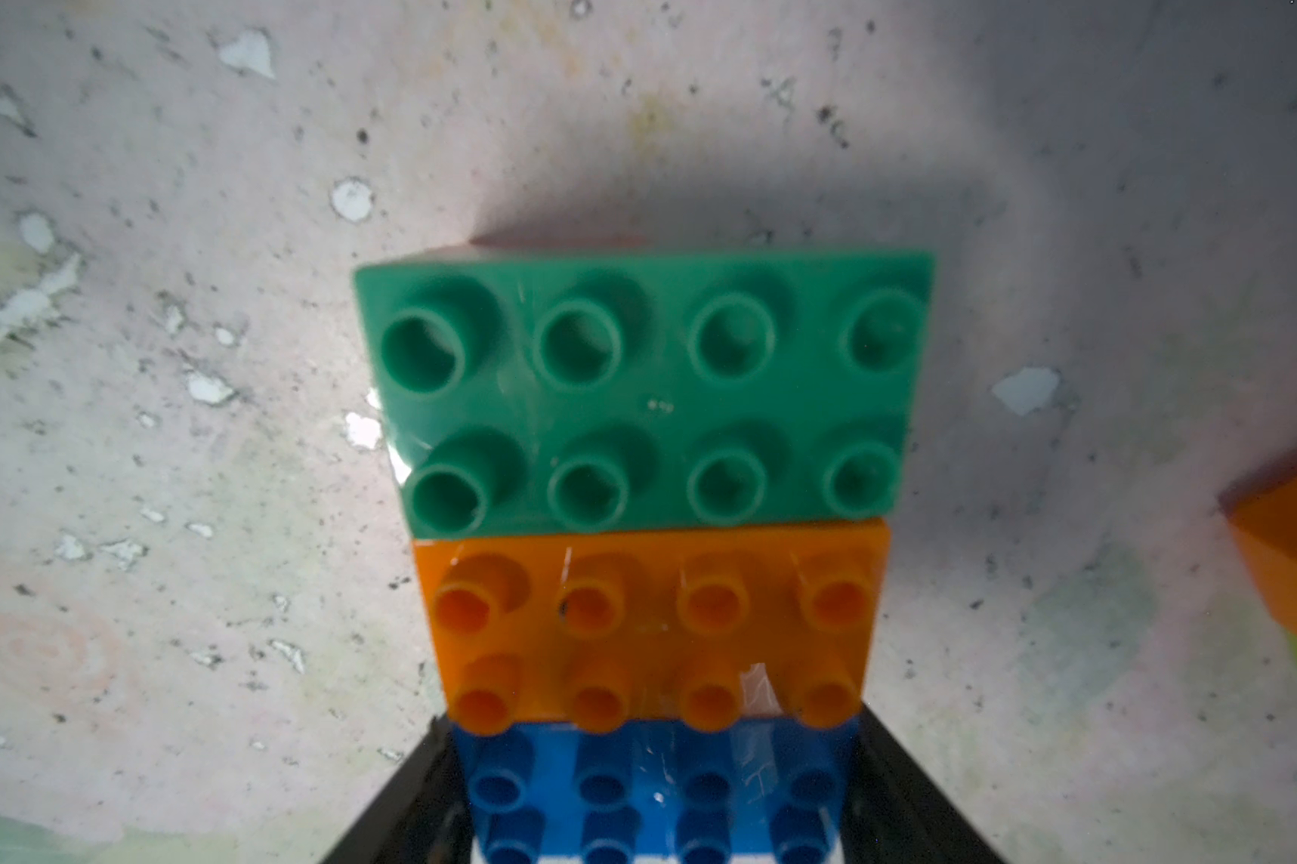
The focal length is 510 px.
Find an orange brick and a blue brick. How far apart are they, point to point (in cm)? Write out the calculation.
Orange brick: at (650, 624), depth ≈ 7.2 cm
Blue brick: at (656, 789), depth ≈ 8.3 cm
Gap in the image plane ≈ 2.9 cm
Depth gap = 8.3 − 7.2 = 1.1 cm
Straight-line distance = √(gap in the image plane² + depth gap²) = √(2.9² + 1.1²) = 3.1 cm
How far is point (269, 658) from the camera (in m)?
0.119
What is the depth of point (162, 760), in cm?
13.1
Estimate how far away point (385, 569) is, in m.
0.110
